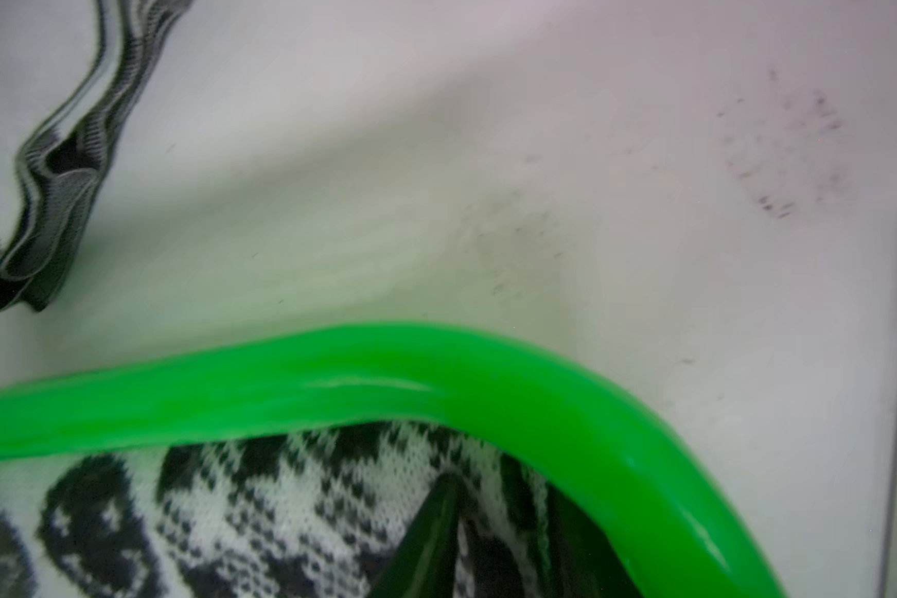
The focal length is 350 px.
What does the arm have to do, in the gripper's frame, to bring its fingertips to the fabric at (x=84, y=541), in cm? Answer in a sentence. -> For the tool tip to get to the fabric at (x=84, y=541), move it 15.0 cm to the left, 4.2 cm down and 1.2 cm forward.
